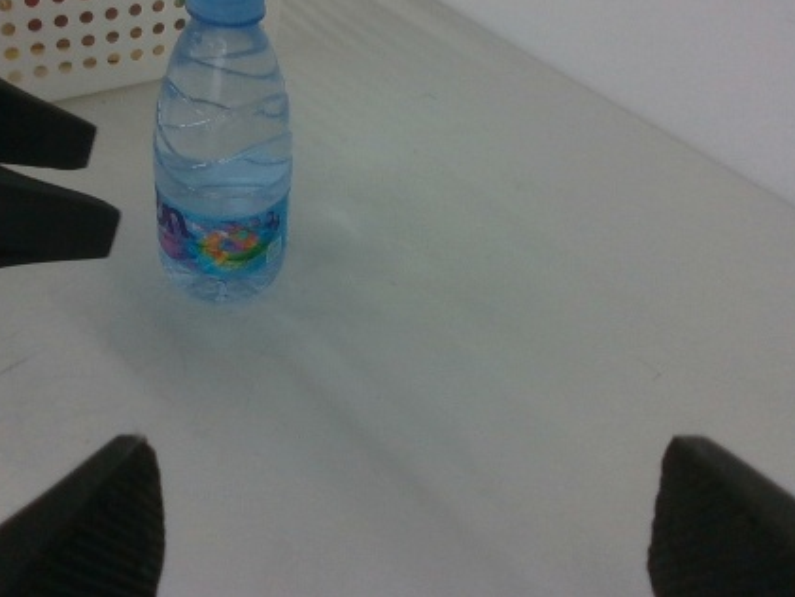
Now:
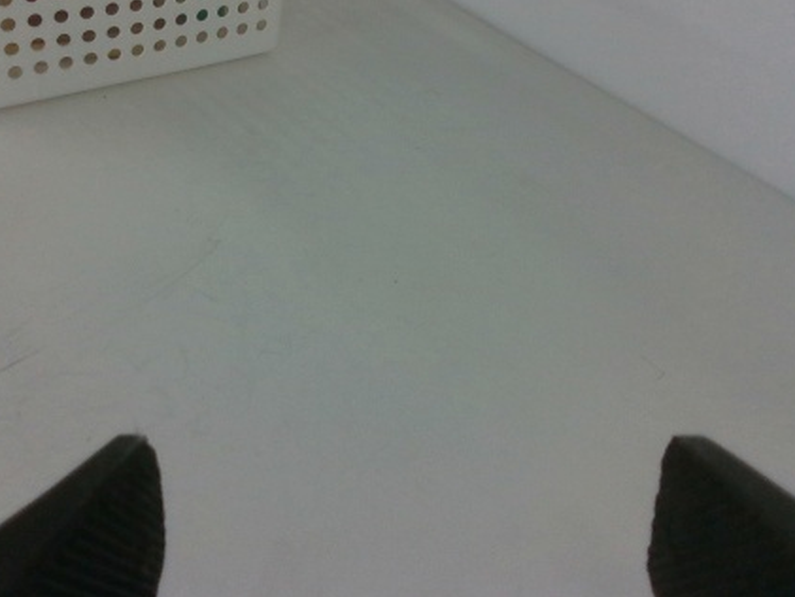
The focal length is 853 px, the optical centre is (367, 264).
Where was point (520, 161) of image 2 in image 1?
[518, 165]
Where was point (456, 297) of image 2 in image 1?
[454, 300]
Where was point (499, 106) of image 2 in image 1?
[497, 111]
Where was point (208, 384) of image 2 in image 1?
[207, 386]
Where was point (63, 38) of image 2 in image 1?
[62, 43]
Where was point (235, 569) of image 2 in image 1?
[233, 571]
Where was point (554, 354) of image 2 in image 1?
[553, 356]
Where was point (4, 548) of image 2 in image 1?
on the gripper
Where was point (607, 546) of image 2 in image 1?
[606, 548]
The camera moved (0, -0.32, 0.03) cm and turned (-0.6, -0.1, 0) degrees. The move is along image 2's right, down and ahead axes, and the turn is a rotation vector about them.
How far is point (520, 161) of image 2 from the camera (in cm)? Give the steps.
Match in image 1: (518, 165)
Lens distortion: small
With the camera's turn undone = (518, 165) rotated by (0.6, 0.1, 0) degrees = (520, 156)
Disparity in y = 156 − 161 = -5 px, too small to triangulate
Estimated depth ≈ 58.6 cm
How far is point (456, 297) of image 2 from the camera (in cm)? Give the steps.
Match in image 1: (454, 300)
Lens distortion: small
With the camera's turn undone = (454, 300) rotated by (0.6, 0.1, 0) degrees = (455, 291)
Disparity in y = 291 − 297 = -6 px, too small to triangulate
Estimated depth ≈ 47.8 cm
